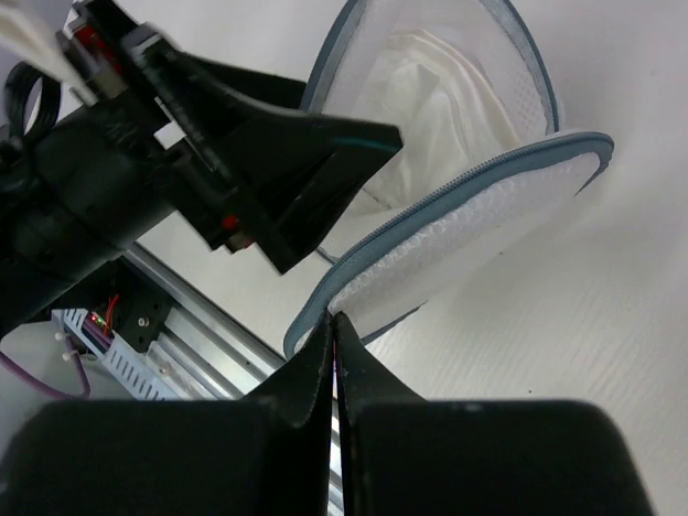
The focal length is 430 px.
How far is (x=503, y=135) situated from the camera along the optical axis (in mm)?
286

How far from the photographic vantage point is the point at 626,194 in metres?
0.280

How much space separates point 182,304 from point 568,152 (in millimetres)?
386

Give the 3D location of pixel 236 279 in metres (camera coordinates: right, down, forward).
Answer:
(-0.102, 0.021, 0.410)

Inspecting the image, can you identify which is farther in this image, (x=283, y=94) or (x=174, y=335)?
(x=174, y=335)

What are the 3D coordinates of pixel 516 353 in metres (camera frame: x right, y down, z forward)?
(0.121, 0.067, 0.303)

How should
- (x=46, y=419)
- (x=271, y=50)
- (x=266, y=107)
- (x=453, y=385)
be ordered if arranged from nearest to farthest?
(x=46, y=419), (x=266, y=107), (x=453, y=385), (x=271, y=50)

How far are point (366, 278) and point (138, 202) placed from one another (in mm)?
97

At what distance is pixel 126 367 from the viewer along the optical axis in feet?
1.521

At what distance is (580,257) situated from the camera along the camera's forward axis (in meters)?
0.290

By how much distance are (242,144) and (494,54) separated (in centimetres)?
20.9

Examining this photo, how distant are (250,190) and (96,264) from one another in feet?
0.268

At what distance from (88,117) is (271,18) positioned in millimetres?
308

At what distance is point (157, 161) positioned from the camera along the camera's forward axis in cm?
16.2

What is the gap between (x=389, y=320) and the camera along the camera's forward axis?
16.8cm

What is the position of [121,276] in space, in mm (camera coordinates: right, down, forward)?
(-241, 20, 462)

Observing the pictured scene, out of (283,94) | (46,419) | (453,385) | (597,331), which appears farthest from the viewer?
(453,385)

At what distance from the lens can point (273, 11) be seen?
410mm

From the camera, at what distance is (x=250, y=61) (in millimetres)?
418

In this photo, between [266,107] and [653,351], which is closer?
[266,107]

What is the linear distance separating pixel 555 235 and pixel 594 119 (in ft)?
0.268

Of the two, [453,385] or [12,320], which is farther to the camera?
[453,385]

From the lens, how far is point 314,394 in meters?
0.081
